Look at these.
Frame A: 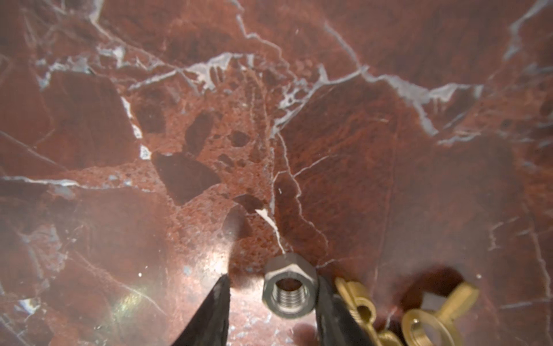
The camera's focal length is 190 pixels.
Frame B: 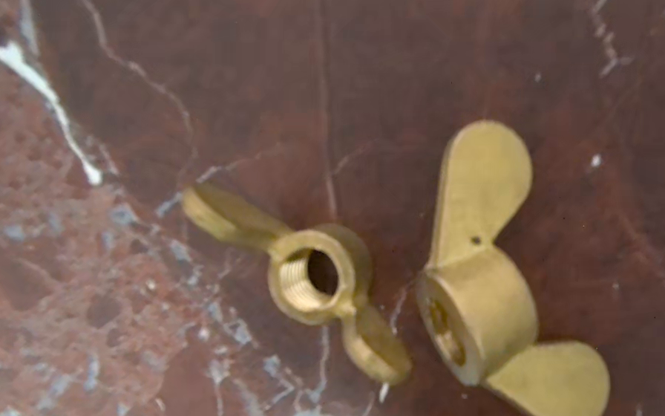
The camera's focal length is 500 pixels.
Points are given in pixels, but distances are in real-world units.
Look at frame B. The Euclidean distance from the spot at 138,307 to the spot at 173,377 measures 0.014 m.
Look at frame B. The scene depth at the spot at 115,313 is 0.106 m.
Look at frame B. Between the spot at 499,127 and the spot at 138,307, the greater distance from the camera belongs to the spot at 138,307.
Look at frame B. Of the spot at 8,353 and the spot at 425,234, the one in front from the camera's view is the spot at 425,234.
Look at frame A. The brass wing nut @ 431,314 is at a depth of 0.084 m.
